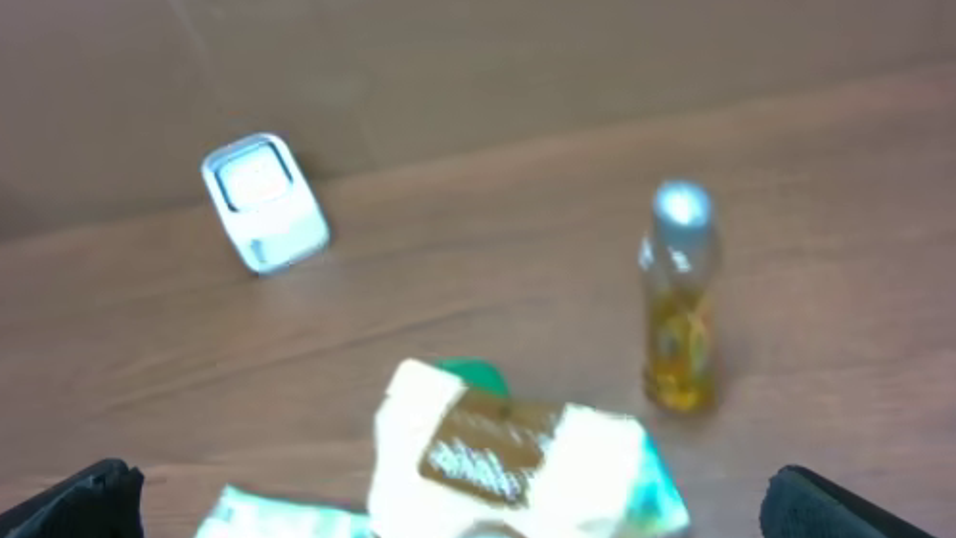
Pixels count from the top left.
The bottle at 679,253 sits 284 mm from the gripper's fingertips.
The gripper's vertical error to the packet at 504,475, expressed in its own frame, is 158 mm down.
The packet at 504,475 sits 236 mm from the gripper's fingertips.
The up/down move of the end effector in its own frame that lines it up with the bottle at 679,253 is 66 mm down.
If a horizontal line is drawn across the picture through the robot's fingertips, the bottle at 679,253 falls above it.
